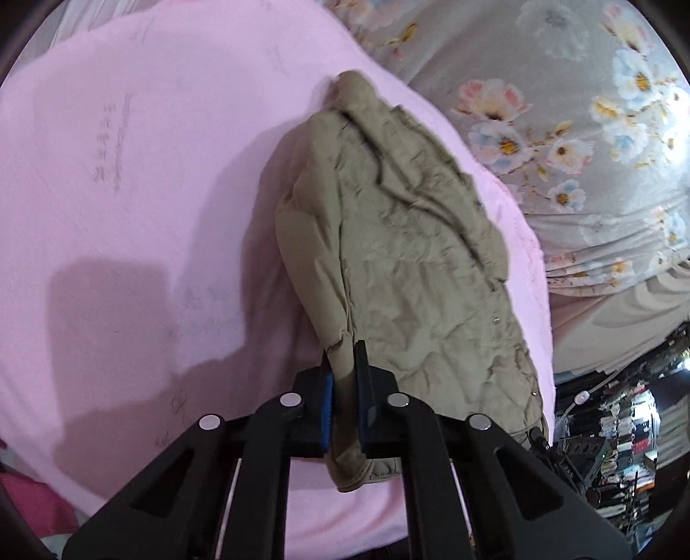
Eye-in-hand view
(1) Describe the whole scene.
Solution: A wrist or hand-held camera looks down past a black gripper at an olive garment lying on a pink cloth-covered surface. Grey floral fabric is at the upper right, with a cluttered area below it at the right edge. Shadows fall across the pink cloth on the left, where there are also some faint handwritten marks.
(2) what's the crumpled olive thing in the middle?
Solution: a jacket
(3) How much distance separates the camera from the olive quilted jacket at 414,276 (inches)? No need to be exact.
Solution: 10 in
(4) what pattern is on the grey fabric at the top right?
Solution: flowers, mostly white and pink with some yellow
